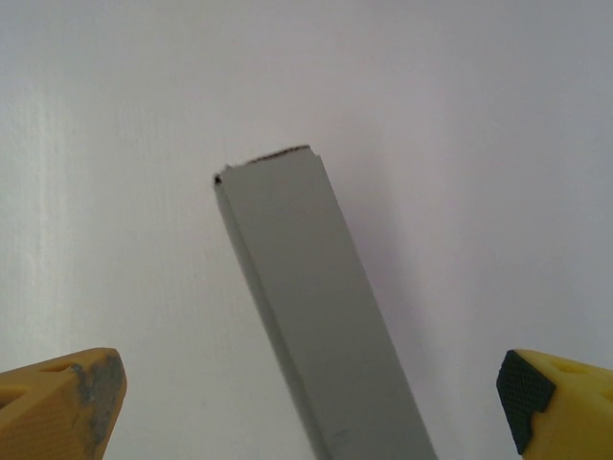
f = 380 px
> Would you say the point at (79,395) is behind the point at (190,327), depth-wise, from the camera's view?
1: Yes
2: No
2
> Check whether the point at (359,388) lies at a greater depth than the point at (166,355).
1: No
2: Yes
1
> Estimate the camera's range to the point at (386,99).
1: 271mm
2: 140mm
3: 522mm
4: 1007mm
1
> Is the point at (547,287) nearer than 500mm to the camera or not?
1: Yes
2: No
1
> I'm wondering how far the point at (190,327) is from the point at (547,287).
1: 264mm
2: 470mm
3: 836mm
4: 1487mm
1
